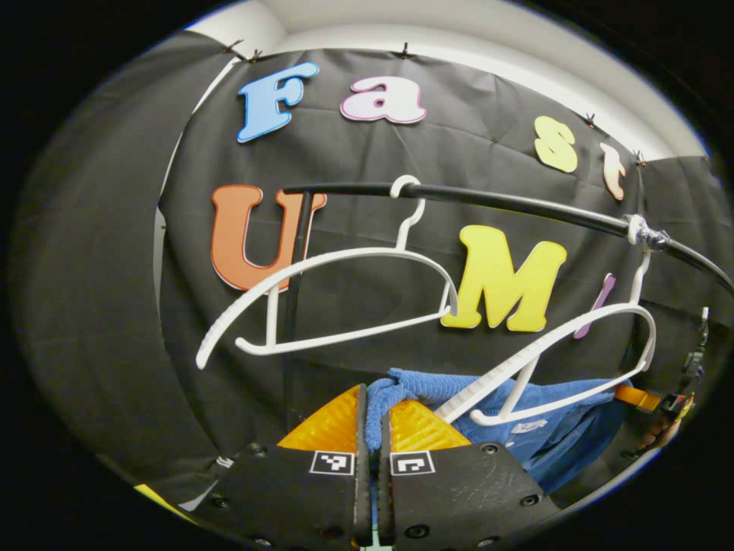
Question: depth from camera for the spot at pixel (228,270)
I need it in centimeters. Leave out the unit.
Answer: 51.4

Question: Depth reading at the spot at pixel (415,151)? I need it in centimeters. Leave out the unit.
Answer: 48.0

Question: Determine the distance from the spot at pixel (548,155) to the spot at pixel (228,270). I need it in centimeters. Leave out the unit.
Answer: 90.9

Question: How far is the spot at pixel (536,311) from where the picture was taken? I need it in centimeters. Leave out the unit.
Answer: 52.5

